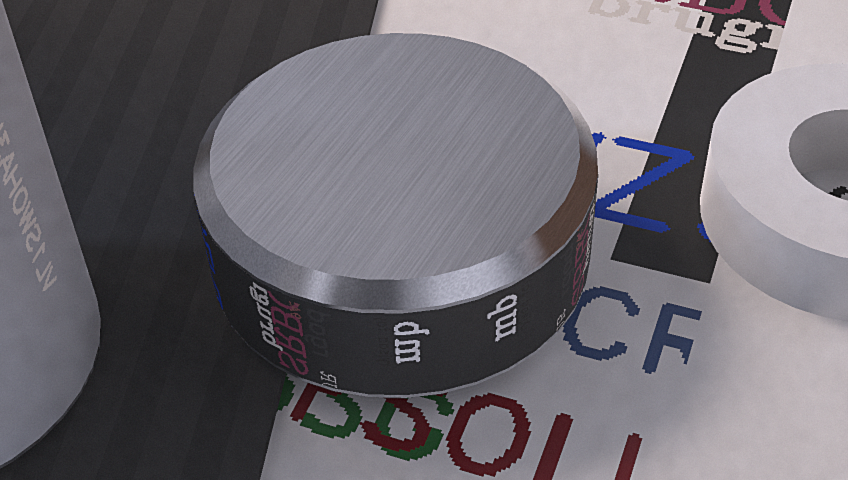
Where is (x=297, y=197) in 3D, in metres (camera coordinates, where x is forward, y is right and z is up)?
(0.254, -0.025, 0.009)

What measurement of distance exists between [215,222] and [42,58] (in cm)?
12.1

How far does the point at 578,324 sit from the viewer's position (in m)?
0.277

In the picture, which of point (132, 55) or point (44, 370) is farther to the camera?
point (132, 55)

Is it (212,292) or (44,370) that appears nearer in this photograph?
(44,370)

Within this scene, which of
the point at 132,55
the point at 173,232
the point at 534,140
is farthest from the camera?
the point at 132,55

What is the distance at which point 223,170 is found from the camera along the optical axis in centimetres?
26.0

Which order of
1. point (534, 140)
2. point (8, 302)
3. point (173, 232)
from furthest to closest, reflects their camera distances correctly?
point (173, 232)
point (534, 140)
point (8, 302)

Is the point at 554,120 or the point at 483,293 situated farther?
the point at 554,120

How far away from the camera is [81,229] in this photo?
0.299m

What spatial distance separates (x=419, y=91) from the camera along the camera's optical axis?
0.276 metres

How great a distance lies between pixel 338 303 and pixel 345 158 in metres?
0.037

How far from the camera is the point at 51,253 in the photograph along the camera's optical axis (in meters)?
0.238

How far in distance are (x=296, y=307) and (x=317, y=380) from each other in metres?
0.022

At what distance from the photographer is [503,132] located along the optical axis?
0.266 metres

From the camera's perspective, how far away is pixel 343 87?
0.278 m

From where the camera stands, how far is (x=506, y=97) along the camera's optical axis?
0.274 metres

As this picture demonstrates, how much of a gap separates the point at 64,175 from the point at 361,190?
9.6 centimetres

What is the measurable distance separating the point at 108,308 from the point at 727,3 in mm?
193

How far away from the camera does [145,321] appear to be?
0.912 feet

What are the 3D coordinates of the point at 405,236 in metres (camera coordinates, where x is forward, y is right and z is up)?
(0.245, -0.004, 0.001)

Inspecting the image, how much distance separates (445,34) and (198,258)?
0.342 ft

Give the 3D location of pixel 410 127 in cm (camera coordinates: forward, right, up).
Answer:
(26.8, -0.3, 2.4)
